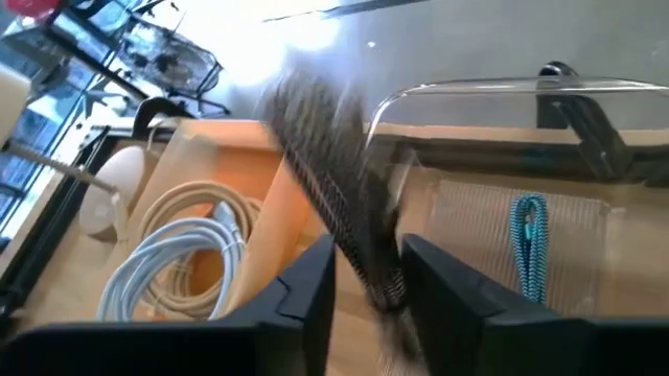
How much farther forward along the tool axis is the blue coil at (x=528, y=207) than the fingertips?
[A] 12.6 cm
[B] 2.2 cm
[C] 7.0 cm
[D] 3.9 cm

[A]

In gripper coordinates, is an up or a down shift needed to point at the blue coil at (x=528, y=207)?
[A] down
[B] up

[A]

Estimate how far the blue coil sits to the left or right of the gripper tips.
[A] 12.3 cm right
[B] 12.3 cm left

[A]

